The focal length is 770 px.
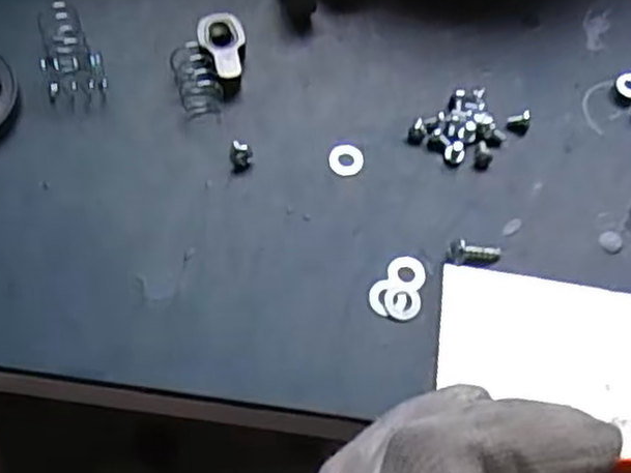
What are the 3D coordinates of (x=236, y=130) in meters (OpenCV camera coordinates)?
(-0.028, -0.038, 0.275)

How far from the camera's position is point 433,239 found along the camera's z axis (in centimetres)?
25.9

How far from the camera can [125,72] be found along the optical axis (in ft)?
0.926

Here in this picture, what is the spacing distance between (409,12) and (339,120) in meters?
0.060

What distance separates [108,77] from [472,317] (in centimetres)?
15.6

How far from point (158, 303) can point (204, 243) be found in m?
0.026

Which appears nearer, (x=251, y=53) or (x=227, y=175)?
(x=227, y=175)

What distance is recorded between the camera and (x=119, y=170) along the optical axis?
26.5 centimetres

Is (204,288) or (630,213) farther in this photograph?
(630,213)

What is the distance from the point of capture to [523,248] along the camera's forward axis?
26.0 cm

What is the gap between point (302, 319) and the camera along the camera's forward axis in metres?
0.243

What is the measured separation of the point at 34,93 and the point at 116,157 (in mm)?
39

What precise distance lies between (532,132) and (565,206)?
3.1 centimetres

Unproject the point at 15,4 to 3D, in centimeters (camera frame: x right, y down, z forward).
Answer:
(-11.6, -8.9, 29.2)

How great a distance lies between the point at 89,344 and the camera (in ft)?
0.765

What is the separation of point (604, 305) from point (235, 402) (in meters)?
0.121

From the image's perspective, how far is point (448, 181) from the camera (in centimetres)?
27.1

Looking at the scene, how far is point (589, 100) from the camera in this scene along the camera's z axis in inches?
11.46

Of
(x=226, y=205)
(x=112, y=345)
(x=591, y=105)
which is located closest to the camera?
(x=112, y=345)

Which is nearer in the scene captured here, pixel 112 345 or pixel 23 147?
pixel 112 345

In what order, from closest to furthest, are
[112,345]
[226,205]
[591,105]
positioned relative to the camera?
[112,345], [226,205], [591,105]

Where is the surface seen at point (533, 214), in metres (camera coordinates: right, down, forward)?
(0.075, -0.007, 0.267)

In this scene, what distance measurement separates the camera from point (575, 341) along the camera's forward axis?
9.48 inches
